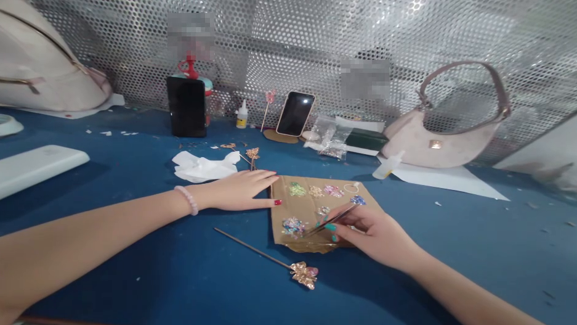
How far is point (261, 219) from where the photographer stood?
275 millimetres

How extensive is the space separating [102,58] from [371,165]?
105.35 inches

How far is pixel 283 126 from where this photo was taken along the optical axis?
1009 millimetres

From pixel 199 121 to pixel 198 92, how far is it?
8.4 centimetres

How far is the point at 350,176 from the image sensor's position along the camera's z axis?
458mm

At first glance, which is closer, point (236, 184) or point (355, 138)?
point (236, 184)

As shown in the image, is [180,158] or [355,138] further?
[355,138]

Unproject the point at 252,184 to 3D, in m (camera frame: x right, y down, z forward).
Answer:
(-0.060, 0.048, 0.312)

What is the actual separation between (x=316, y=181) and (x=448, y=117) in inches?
19.76

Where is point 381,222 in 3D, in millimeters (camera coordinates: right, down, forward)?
(103, 90, 225)

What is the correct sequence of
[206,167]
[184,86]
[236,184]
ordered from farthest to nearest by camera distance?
[184,86], [206,167], [236,184]

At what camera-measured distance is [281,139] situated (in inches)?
22.11

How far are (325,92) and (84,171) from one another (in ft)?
4.499

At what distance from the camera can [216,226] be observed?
247 mm

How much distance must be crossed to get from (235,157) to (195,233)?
7.67 inches

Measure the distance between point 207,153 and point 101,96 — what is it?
1.351 feet

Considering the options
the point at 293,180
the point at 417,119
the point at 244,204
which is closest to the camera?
the point at 244,204

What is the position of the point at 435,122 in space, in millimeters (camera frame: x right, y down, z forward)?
(417, -148, 622)

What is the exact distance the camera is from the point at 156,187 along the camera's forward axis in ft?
0.938

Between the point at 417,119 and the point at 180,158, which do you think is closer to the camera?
the point at 180,158

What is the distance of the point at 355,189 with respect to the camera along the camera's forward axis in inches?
15.78

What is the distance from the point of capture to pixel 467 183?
0.566 metres

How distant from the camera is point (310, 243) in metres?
0.248
